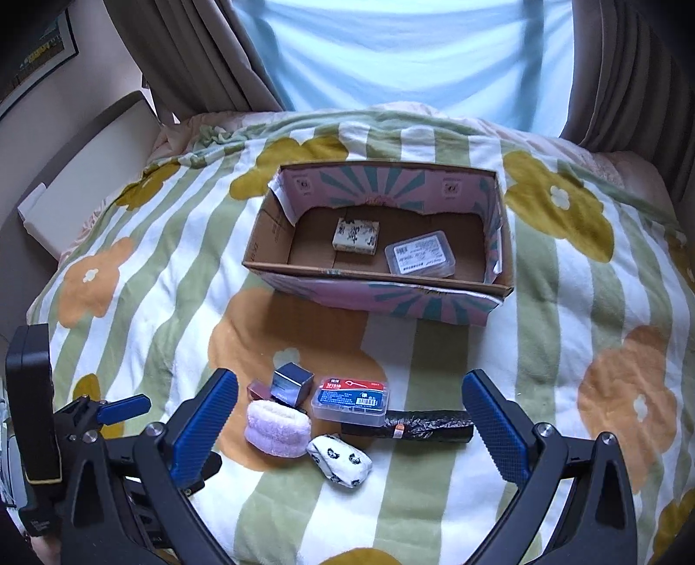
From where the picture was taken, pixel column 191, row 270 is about 16.4 inches away.
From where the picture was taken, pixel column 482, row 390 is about 3.7 inches away.
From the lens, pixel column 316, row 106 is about 32.4 inches away.
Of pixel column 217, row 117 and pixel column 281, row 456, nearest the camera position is pixel column 281, row 456.
